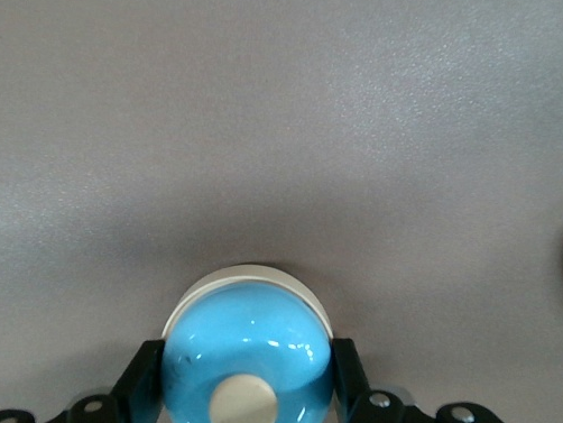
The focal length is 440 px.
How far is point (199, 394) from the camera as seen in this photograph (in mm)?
125

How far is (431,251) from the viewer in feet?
0.519

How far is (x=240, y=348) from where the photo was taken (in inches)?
4.89

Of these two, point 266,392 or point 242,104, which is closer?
point 266,392

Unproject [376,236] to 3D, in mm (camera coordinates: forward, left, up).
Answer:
(159, -35, -9)

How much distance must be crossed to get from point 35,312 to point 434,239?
6.21 inches

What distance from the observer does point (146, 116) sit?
16.1 centimetres

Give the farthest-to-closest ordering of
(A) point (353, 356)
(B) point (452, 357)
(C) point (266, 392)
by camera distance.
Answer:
(B) point (452, 357) → (A) point (353, 356) → (C) point (266, 392)

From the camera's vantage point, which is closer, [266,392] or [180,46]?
[266,392]

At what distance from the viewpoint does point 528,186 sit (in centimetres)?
15.3

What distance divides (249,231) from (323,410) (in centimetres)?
6.5

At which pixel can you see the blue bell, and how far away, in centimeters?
[242, 377], 12.0 centimeters

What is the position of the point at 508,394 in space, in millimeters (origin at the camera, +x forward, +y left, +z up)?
(162, -84, -68)

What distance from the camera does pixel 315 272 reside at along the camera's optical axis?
0.532 feet

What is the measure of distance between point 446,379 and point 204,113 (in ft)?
0.438

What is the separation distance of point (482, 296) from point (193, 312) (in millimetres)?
103

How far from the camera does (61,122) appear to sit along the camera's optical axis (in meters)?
0.164

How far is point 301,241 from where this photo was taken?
16.1cm
